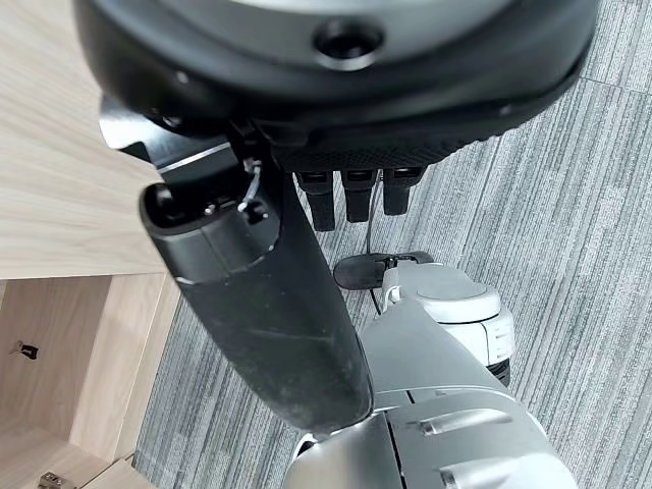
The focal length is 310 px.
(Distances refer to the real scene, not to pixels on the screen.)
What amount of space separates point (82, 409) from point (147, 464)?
0.587 feet

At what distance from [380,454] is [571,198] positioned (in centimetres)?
59.6

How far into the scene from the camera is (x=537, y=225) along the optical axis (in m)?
0.535

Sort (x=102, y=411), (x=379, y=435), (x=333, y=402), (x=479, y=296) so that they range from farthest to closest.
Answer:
(x=102, y=411), (x=479, y=296), (x=379, y=435), (x=333, y=402)

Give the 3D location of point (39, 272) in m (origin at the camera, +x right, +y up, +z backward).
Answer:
(-0.320, -0.021, -0.341)

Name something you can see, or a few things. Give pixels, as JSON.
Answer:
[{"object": "grey carpet", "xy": [571, 203]}]

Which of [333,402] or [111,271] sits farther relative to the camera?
[111,271]

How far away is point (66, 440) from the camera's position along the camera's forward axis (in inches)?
22.96

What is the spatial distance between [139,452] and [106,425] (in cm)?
11.3

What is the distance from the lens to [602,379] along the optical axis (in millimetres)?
515

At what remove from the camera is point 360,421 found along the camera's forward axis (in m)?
0.122

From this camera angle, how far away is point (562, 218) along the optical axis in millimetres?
530

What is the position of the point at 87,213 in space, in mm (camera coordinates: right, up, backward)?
(-293, 49, -377)

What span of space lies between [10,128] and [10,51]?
2.61 inches

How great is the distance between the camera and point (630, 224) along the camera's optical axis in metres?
0.514

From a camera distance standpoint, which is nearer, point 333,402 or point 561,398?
point 333,402

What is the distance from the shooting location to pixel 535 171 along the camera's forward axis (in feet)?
1.761

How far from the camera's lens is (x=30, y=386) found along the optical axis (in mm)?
592
